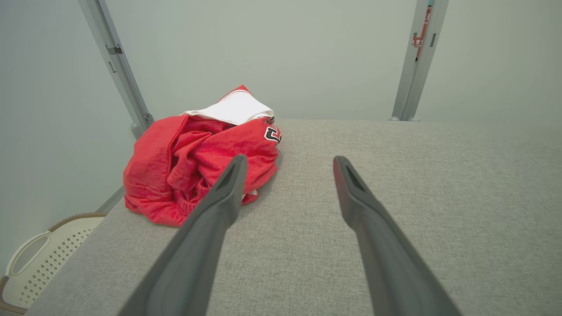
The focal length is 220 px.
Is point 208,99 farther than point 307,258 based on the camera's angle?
Yes

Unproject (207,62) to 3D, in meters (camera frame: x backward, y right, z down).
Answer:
(-0.725, -0.251, -0.305)

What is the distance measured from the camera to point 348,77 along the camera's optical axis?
0.677 meters

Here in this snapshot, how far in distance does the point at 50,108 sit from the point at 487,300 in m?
0.859

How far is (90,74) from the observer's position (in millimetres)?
602

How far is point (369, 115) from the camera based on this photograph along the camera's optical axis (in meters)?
0.739

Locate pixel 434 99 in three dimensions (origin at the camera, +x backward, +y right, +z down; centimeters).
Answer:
(-67.3, 49.0, -16.7)

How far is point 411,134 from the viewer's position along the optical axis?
383 millimetres

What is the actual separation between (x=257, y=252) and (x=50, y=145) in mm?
644

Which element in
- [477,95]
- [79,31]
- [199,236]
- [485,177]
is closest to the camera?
[199,236]

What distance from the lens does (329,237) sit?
0.743 ft

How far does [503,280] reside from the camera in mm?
179

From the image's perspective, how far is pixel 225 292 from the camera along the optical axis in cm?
19.4

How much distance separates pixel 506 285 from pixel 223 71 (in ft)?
2.588

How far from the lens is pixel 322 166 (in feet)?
1.042

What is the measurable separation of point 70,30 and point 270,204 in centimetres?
72.3

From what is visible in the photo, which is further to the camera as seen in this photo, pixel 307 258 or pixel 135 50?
pixel 135 50

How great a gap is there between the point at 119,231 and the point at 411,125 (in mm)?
515

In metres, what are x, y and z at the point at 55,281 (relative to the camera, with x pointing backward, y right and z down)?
(-0.222, -0.252, 0.145)

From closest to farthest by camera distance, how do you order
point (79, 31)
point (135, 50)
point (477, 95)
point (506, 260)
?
point (506, 260), point (79, 31), point (477, 95), point (135, 50)

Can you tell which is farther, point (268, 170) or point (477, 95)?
point (477, 95)

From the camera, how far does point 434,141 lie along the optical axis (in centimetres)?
35.9

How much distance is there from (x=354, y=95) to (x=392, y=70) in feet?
0.422
